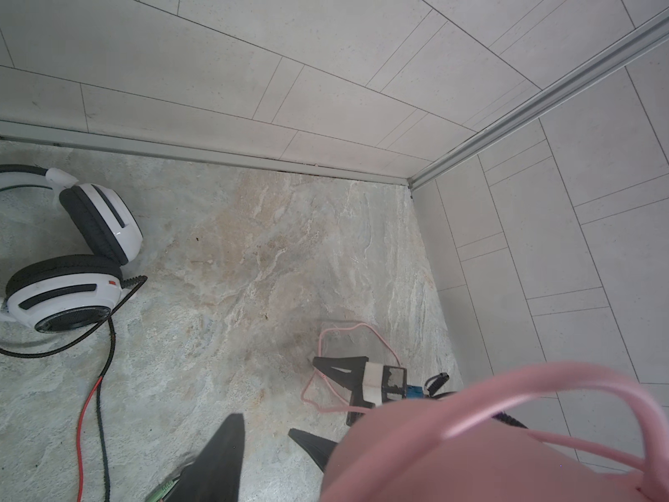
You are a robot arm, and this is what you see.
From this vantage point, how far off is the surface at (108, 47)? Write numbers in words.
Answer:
three hundred sixteen millimetres
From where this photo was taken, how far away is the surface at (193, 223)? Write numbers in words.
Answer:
four hundred forty-three millimetres
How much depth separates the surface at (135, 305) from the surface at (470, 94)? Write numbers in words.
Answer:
two hundred thirty-nine millimetres
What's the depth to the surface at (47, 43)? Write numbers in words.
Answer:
two hundred ninety-two millimetres
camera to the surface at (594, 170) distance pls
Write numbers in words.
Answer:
six hundred twenty millimetres
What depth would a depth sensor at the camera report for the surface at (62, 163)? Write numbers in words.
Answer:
three hundred fifty-eight millimetres
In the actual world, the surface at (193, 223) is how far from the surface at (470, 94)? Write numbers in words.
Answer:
five hundred seventy-five millimetres
